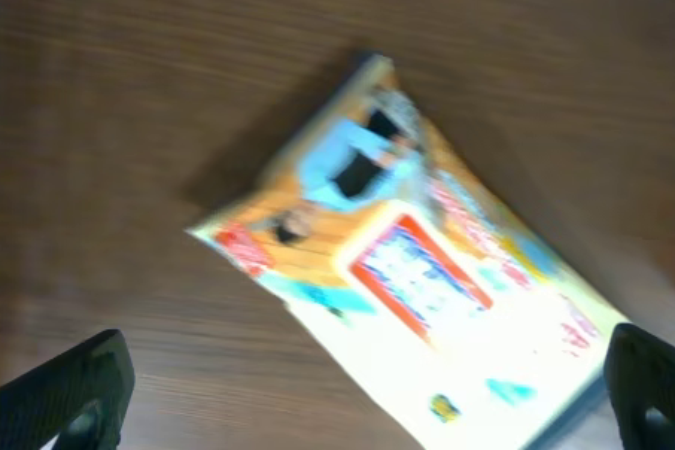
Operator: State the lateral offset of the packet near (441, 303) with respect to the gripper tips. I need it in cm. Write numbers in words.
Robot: Right four centimetres
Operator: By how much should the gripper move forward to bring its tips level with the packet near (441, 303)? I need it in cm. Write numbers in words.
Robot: Thirteen centimetres
